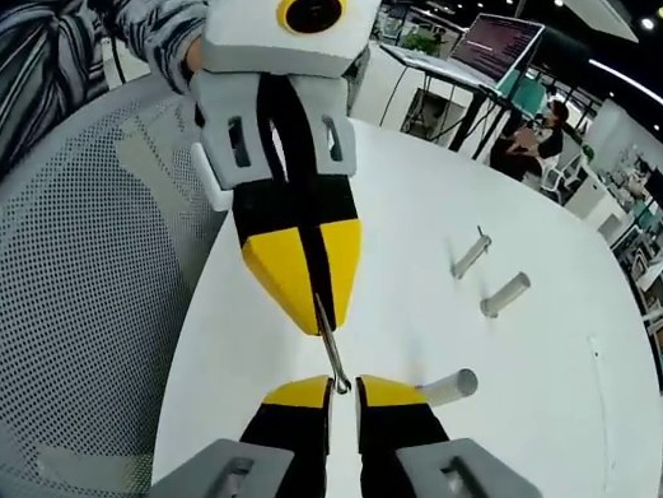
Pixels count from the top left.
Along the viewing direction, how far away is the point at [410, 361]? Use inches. Maybe 8.3 in.
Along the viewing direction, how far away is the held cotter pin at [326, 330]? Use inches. Maybe 4.3 in.
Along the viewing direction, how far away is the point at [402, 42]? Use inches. Maybe 104.5 in.
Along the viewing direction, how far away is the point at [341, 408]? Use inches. Maybe 6.9 in.
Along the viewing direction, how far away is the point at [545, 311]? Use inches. Maybe 11.5 in.
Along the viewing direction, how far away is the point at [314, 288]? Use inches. Maybe 4.5 in.
